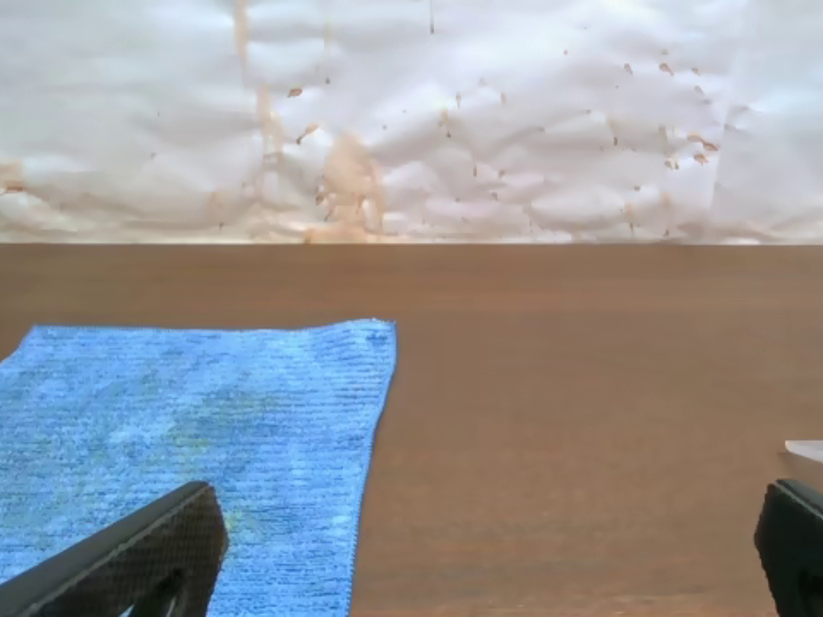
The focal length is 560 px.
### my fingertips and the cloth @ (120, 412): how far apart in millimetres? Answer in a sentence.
From the fingertips, the distance to the cloth comes to 361 millimetres.

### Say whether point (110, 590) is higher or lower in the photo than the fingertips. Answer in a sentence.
In the photo, point (110, 590) appears lower than the fingertips.

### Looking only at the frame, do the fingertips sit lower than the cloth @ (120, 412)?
Yes.

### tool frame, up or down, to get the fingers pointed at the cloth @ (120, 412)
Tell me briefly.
Move down.

